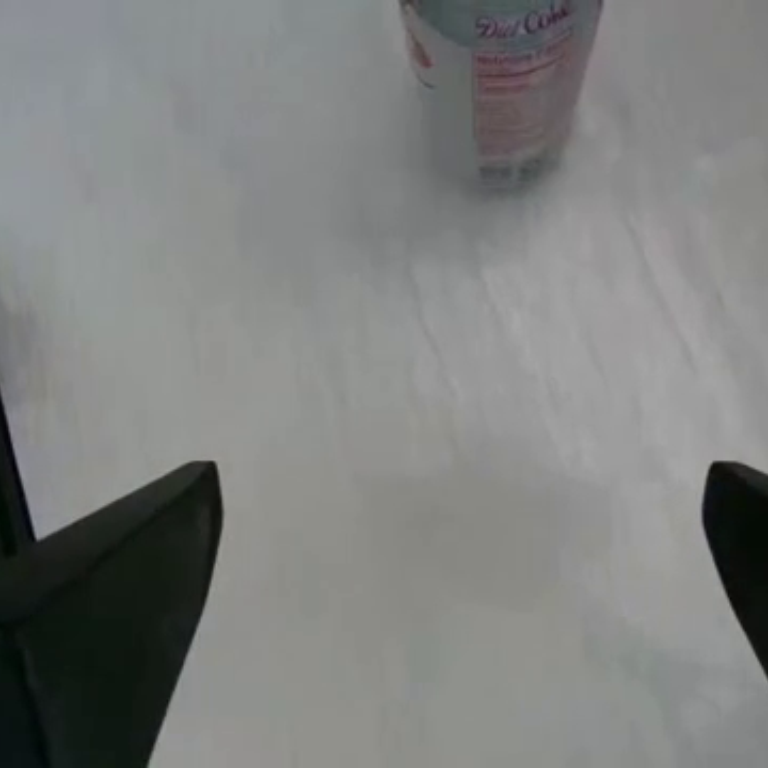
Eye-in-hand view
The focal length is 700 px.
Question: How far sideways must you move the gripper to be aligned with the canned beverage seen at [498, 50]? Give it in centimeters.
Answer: right: 1.7 cm

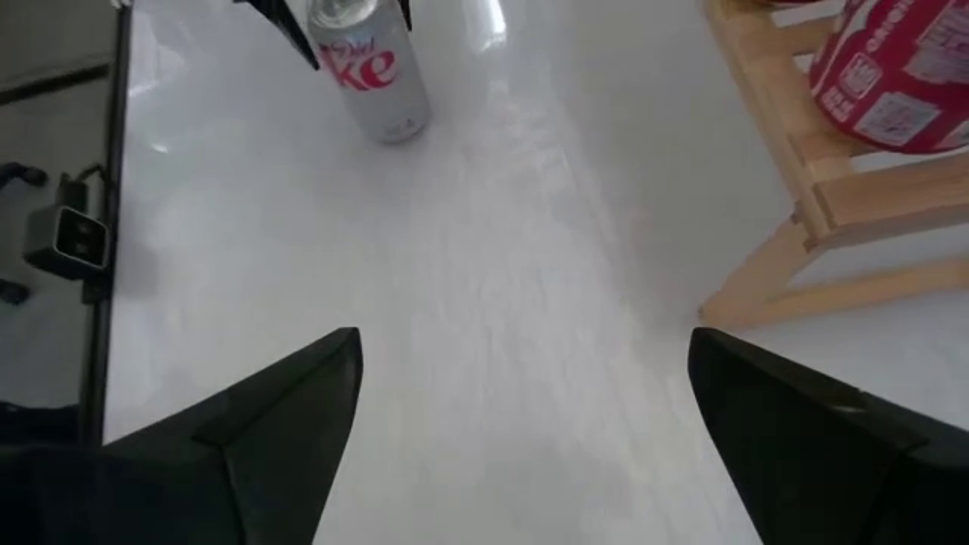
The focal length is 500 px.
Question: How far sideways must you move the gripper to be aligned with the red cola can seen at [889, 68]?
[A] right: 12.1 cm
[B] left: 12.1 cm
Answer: [A] right: 12.1 cm

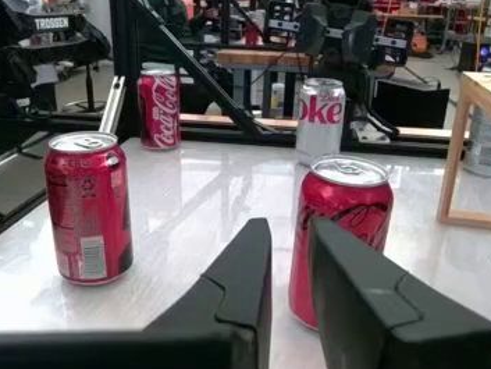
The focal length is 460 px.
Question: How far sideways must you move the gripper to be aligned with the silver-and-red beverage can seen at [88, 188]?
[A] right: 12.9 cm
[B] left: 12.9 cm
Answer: [B] left: 12.9 cm

